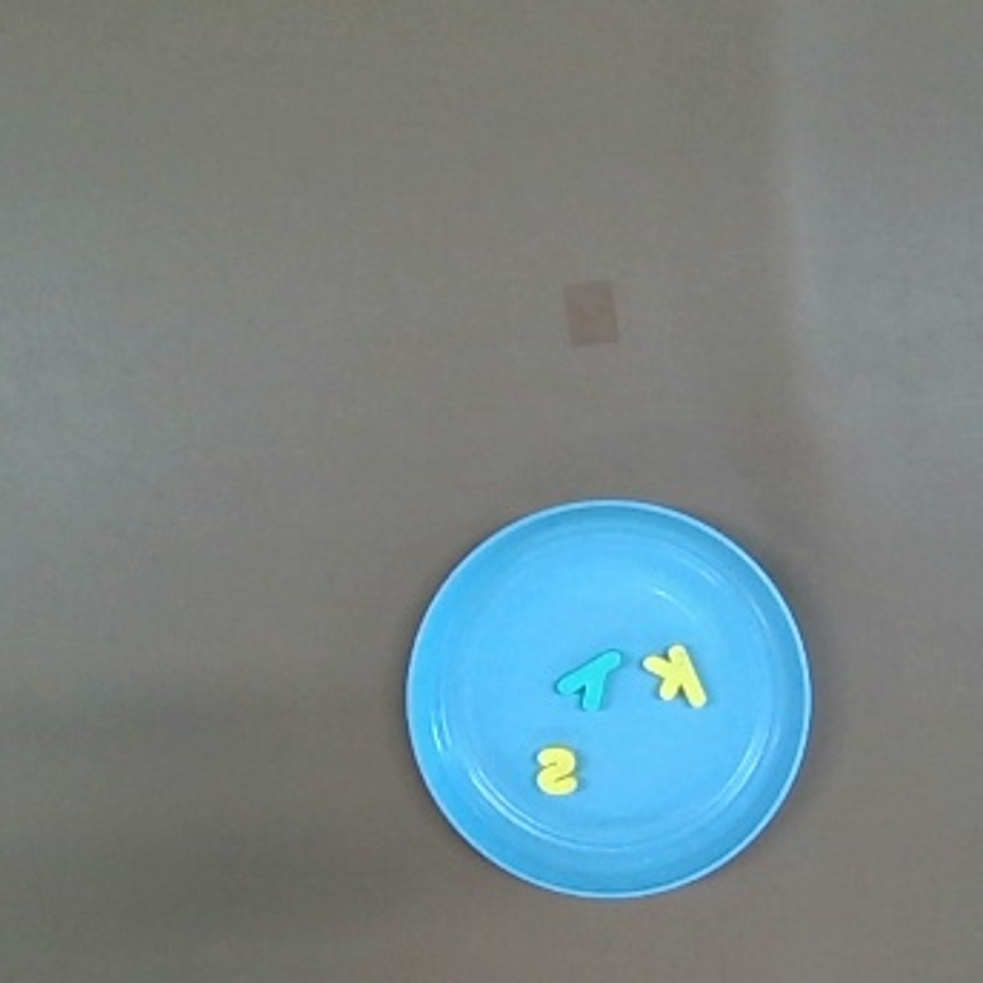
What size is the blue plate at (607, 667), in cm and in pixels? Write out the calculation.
Real size ~ 19.8 cm
Edge pixels: (407, 698), (810, 698)
Size in the image = 810 - 407 = 403 px
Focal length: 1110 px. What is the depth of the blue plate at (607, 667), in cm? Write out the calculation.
Distance = focal length * real size / size in the image = 1110 * 19.8 / 403 = 54.5 cm
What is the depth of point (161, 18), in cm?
52.9
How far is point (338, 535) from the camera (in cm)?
55.9
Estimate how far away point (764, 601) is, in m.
0.54
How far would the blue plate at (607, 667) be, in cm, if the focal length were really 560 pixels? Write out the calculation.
Distance = focal length * real size / size in the image = 560 * 19.8 / 403 = 27.5 cm
